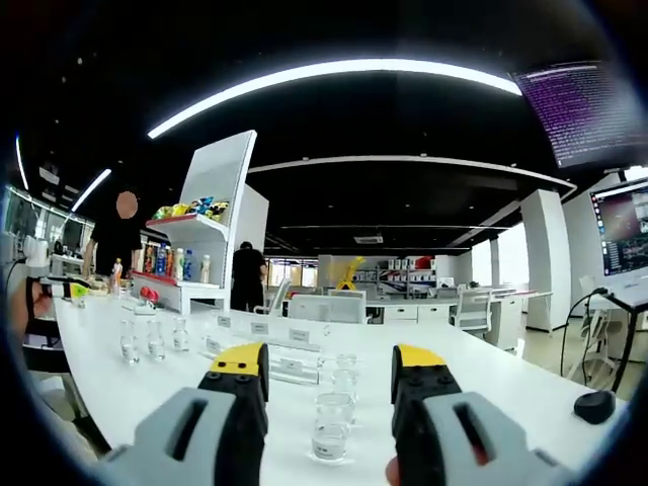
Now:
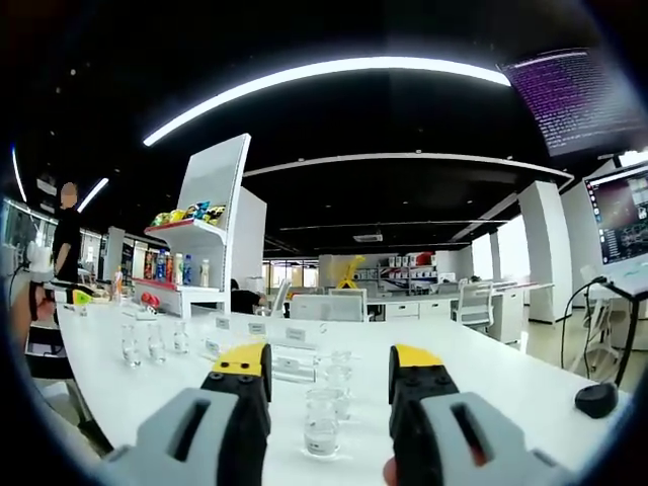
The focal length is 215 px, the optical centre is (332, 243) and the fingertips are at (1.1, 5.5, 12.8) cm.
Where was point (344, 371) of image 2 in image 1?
[352, 375]
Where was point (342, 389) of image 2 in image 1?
[349, 393]
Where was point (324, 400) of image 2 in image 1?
[334, 405]
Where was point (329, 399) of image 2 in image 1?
[339, 405]
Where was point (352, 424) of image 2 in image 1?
[359, 428]
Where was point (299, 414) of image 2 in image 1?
[305, 418]
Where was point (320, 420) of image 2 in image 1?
[329, 425]
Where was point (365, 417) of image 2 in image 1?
[368, 421]
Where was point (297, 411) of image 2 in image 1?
[302, 414]
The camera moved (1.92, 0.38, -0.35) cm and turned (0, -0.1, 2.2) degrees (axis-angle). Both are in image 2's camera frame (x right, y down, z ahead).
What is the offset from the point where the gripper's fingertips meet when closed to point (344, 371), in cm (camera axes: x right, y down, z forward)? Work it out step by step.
Match in image 1: (352, 375)
Lens distortion: too large to triangulate
Depth ~ 26.7 cm
Right of the camera ~ 1.7 cm
Down from the camera ~ 18.2 cm
From the fingertips = (right, down, depth) - fingertips = (1.7, 18.2, 26.7) - (1.1, 5.5, 12.8) = (0.6, 12.7, 13.9) cm
Is that point where the fingertips would close? no
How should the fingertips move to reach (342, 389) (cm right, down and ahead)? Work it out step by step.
Match in image 1: (349, 393)
Lens distortion: too large to triangulate
Depth ~ 25.8 cm
Right of the camera ~ 1.4 cm
Down from the camera ~ 21.1 cm
From the fingertips = (right, down, depth) - fingertips = (1.4, 21.1, 25.8) - (1.1, 5.5, 12.8) = (0.3, 15.6, 13.0) cm
Is that point where the fingertips would close? no
